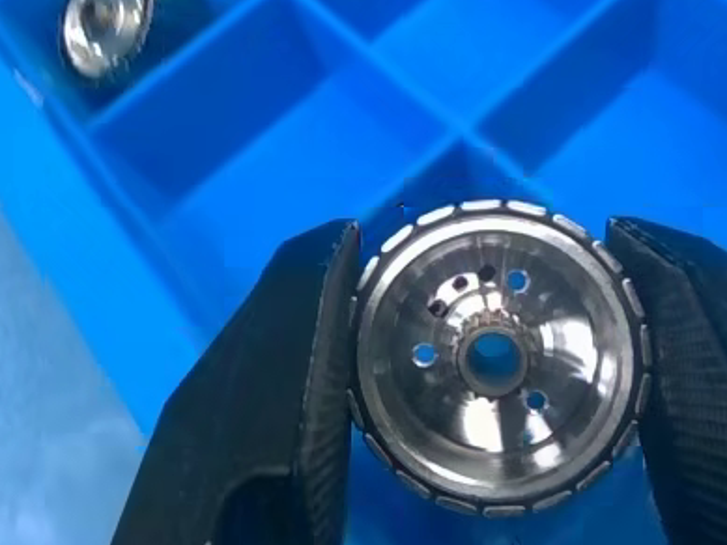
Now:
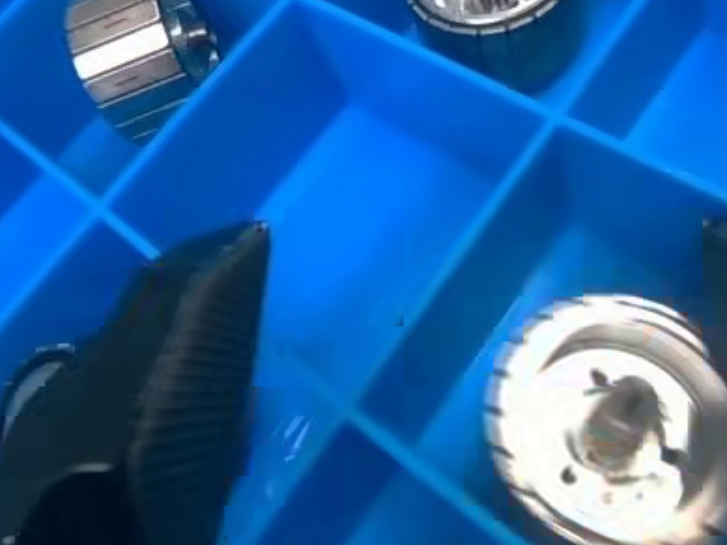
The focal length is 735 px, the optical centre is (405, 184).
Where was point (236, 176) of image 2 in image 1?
out of view
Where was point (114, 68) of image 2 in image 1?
out of view
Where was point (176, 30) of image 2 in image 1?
out of view
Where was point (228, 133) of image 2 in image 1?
out of view
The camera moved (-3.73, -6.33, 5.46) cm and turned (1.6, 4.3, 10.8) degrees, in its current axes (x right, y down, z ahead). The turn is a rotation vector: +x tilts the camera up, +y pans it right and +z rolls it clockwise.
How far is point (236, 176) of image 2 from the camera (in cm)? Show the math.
In image 1: out of view, so can't triangulate
Estimated depth ≈ 14.4 cm
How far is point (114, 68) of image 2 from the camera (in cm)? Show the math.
In image 1: out of view, so can't triangulate
Estimated depth ≈ 14.9 cm
